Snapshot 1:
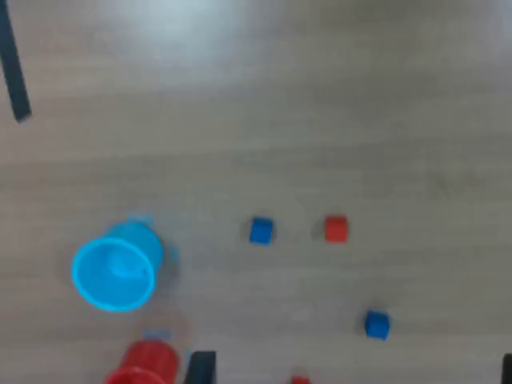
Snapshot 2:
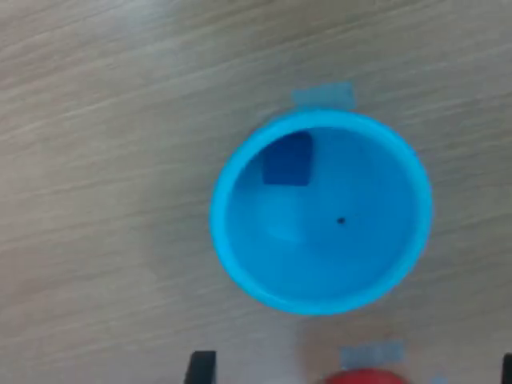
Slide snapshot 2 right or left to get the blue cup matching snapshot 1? left
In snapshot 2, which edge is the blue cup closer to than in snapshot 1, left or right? right
